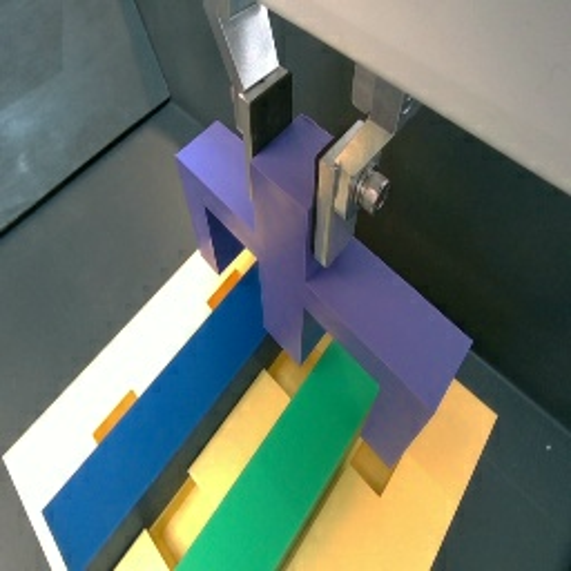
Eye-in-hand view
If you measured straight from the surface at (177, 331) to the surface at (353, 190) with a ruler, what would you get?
roughly 18.3 cm
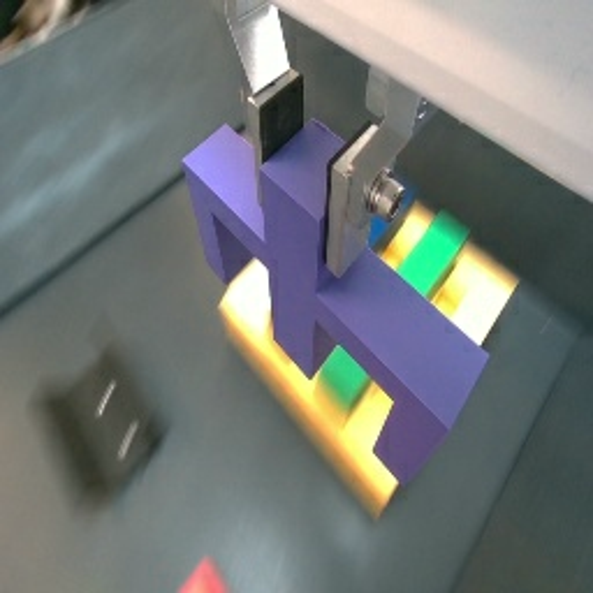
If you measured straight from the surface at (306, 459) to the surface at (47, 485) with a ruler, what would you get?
roughly 27.6 cm
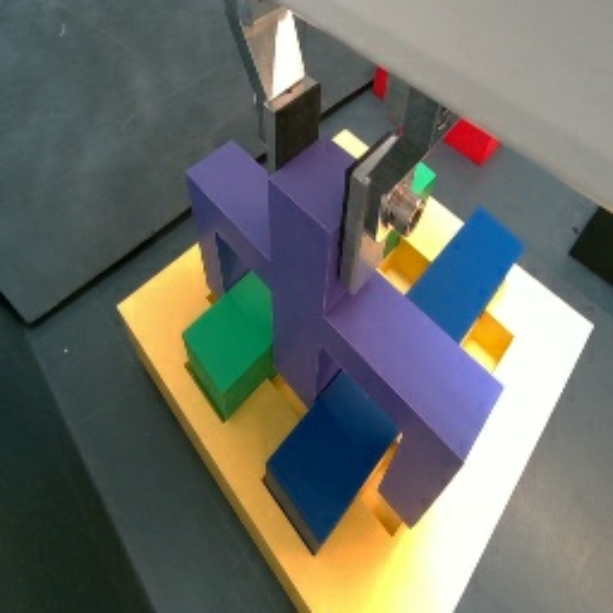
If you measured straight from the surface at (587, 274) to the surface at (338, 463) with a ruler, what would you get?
roughly 31.8 cm
